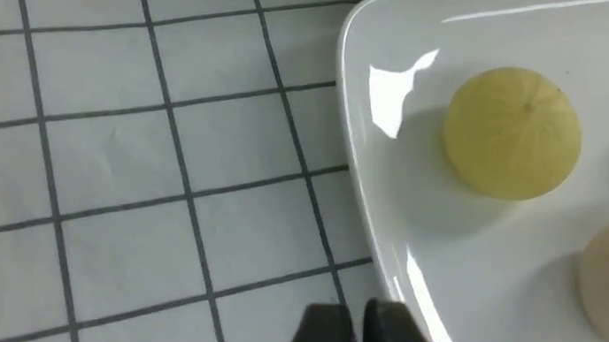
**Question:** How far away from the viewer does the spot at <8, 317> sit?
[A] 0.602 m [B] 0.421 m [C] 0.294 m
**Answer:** C

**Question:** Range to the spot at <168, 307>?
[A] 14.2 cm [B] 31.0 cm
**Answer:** B

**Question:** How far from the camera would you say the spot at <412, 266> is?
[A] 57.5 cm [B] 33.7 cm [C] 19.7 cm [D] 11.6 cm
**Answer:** B

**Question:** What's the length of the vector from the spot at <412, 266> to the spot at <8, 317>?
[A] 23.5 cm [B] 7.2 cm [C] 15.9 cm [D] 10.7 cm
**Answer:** C

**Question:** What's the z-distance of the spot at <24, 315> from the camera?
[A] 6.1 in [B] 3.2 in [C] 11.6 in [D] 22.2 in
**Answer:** C

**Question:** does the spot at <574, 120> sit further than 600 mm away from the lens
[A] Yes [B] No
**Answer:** B

